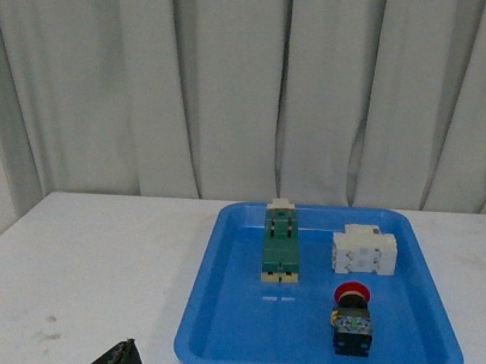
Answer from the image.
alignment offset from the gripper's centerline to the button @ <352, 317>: Right: 5.9 centimetres; down: 22.2 centimetres.
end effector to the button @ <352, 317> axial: 28.8 centimetres.
